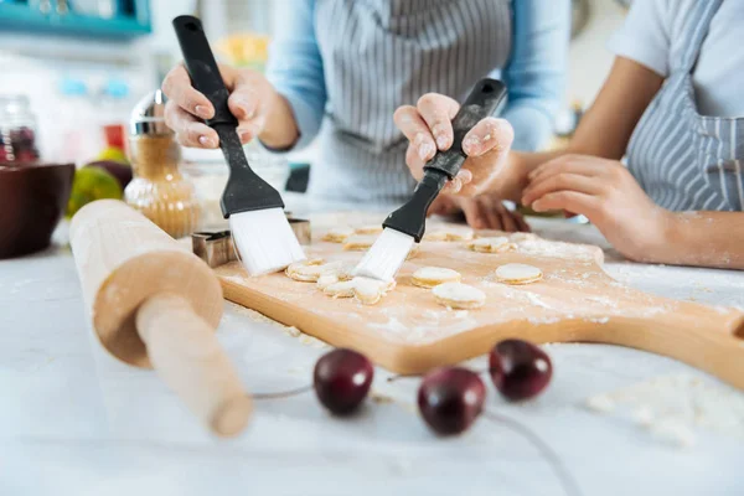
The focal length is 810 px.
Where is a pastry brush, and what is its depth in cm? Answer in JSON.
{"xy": [243, 182], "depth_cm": 59.9}
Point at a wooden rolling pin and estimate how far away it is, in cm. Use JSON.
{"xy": [156, 309], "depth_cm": 43.4}
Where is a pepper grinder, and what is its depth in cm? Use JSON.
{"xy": [159, 171], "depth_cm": 75.7}
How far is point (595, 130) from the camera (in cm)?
83.2
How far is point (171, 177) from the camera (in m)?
0.77
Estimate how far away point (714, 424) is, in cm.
40.9
